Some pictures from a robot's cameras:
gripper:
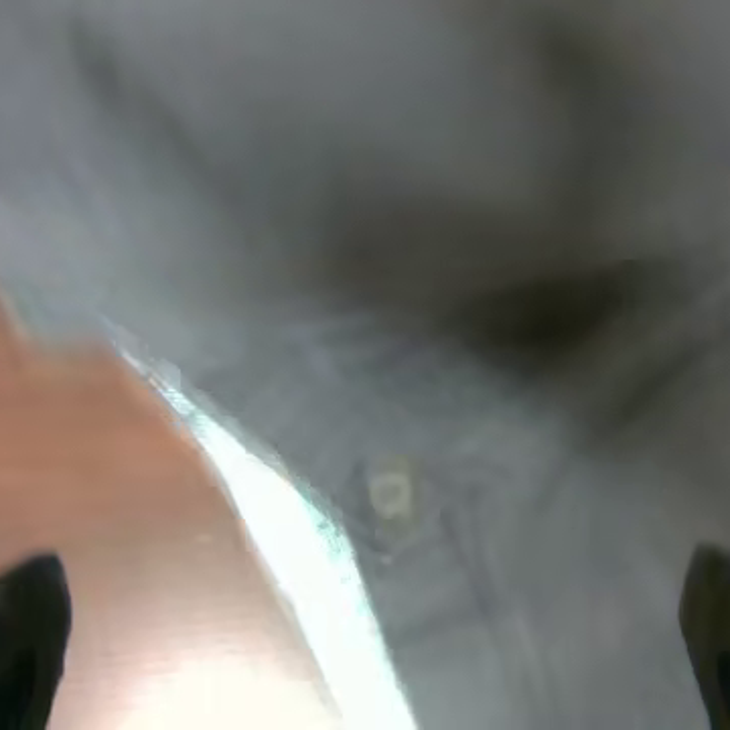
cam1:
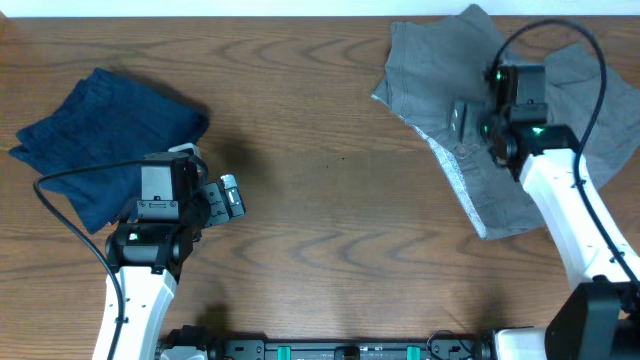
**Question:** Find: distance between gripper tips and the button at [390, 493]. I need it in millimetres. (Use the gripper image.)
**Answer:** About 143 mm straight-line.

